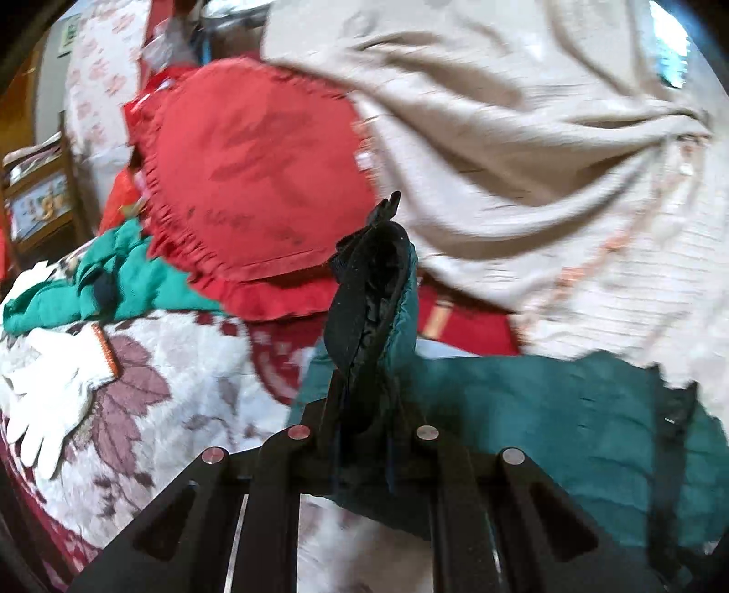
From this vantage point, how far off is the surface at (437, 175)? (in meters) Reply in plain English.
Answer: The surface at (437, 175) lies at roughly 0.298 meters from the camera.
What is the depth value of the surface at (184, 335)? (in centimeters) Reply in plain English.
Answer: The depth of the surface at (184, 335) is 23.1 centimeters.
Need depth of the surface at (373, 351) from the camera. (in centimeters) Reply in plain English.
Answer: Relative to the camera, the surface at (373, 351) sits at a depth of 9.5 centimeters.
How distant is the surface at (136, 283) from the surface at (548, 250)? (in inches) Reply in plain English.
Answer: The straight-line distance between the surface at (548, 250) and the surface at (136, 283) is 18.1 inches.
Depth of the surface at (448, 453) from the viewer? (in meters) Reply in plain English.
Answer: The surface at (448, 453) has a depth from the camera of 0.067 meters.
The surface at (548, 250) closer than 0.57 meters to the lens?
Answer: yes
